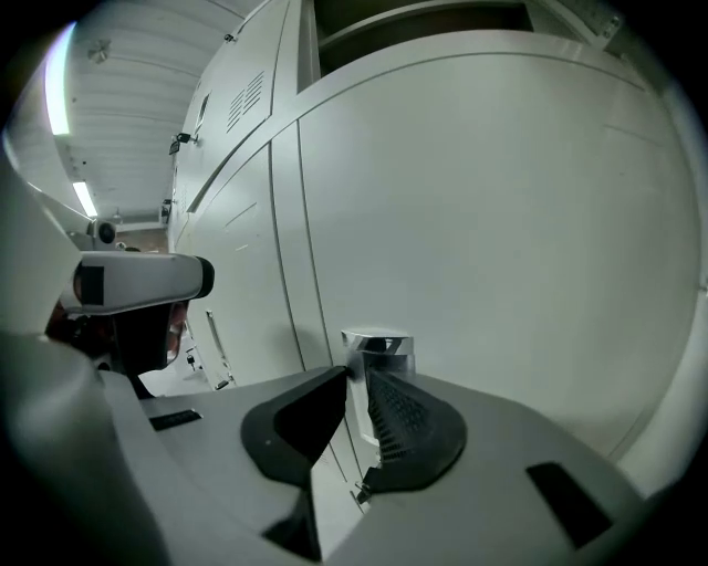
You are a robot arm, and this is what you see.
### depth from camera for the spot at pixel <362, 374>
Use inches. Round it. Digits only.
4

